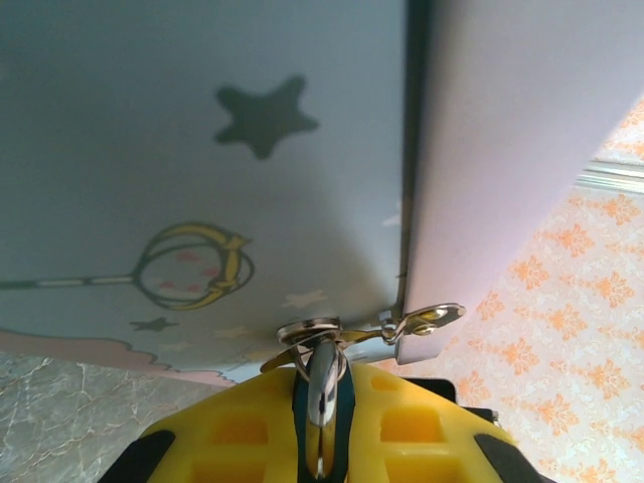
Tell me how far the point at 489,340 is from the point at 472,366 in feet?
0.17

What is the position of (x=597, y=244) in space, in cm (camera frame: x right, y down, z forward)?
(47.2, 0.3, 66.1)

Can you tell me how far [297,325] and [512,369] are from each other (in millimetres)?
654

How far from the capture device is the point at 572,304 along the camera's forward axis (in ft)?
2.09

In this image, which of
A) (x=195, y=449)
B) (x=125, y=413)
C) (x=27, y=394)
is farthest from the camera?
(x=125, y=413)

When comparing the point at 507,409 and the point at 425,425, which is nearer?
the point at 425,425

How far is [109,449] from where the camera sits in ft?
0.56

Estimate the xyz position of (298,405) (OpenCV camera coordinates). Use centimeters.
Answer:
(-0.3, 2.9, 7.0)

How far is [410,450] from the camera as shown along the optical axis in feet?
0.20

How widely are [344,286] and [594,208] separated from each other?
77.7 centimetres

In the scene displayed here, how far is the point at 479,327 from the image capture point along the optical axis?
65.5 centimetres

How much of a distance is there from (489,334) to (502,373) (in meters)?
0.06

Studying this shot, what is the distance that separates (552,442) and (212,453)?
688 mm

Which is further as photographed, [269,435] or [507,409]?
[507,409]

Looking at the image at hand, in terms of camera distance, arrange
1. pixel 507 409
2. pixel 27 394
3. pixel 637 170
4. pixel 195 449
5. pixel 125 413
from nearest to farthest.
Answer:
pixel 195 449
pixel 27 394
pixel 125 413
pixel 507 409
pixel 637 170

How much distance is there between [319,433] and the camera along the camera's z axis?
2.48 inches

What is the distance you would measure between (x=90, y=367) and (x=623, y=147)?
780mm

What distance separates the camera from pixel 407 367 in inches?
25.76

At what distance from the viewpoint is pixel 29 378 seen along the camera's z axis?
12.8 centimetres

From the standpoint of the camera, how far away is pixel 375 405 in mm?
71

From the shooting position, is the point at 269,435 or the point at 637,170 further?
the point at 637,170

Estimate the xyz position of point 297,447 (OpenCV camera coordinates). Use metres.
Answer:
(-0.003, 0.032, 0.062)

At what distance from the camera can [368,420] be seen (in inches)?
2.64
